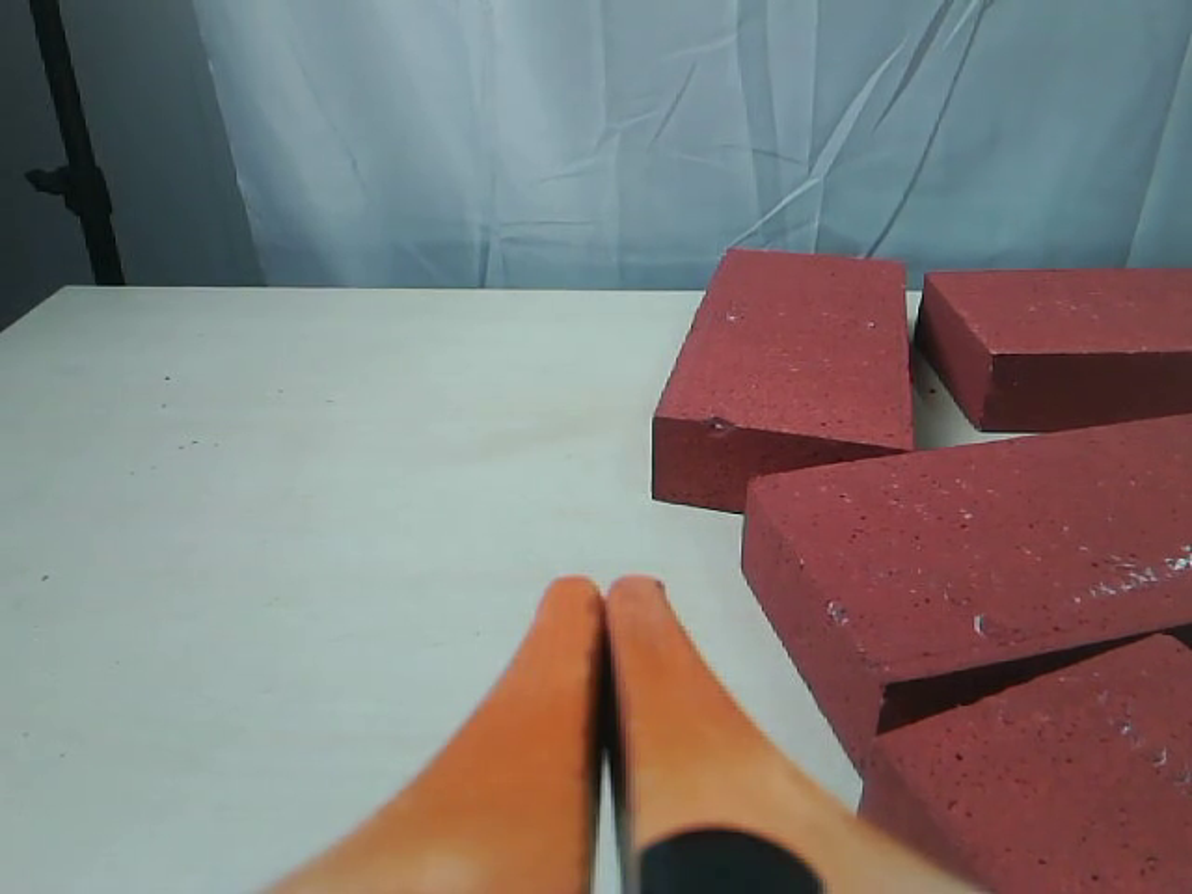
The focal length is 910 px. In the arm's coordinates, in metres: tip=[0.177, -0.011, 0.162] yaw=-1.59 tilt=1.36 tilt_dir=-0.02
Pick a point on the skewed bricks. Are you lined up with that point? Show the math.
Skewed bricks: at (790, 373)
Where the gripper would land if lowered straight down: below the picture
Gap right in the picture ~ 0.107 m
Gap up in the picture ~ 0.326 m
Picture right, in the arm's axes = (cos(yaw), sin(yaw)) = (cos(-1.59), sin(-1.59)) = (-0.019, -1.000)
Picture up, in the arm's axes = (-sin(yaw), cos(yaw)) = (1.000, -0.019)
Move = gap right * picture right + gap up * picture up = 0.107 * (-0.019, -1.000) + 0.326 * (1.000, -0.019) = (0.324, -0.113) m
Goal = tip + move = (0.177, -0.011) + (0.324, -0.113) = (0.501, -0.124) m
Length of the move = sqrt(0.324**2 + (-0.113)**2) = 0.343 m
Lined up (within 0.02 m)? 0.343 >= 0.02, so no
